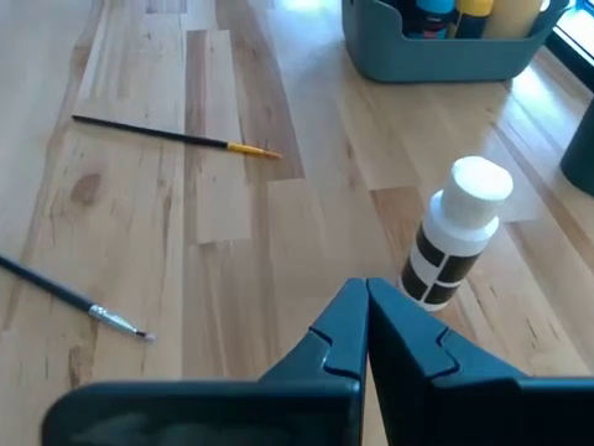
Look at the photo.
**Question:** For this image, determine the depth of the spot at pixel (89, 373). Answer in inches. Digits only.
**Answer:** 8.4

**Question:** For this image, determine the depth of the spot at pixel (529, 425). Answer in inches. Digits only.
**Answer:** 1.3

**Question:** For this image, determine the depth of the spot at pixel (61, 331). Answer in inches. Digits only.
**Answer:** 9.0

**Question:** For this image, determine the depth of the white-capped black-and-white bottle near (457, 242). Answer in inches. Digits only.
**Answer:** 7.1

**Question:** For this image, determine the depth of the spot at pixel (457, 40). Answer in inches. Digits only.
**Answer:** 13.4

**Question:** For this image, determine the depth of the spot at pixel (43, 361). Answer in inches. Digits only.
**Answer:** 8.6

